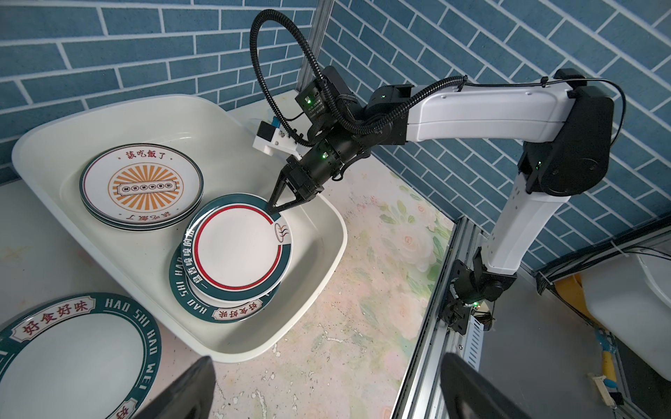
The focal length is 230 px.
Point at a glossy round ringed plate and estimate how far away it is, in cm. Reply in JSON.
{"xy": [236, 243], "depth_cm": 41.1}
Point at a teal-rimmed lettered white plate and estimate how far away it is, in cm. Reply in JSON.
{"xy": [231, 313], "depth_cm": 37.5}
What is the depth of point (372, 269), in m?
0.55
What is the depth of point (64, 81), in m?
0.37
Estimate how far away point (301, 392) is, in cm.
37.4
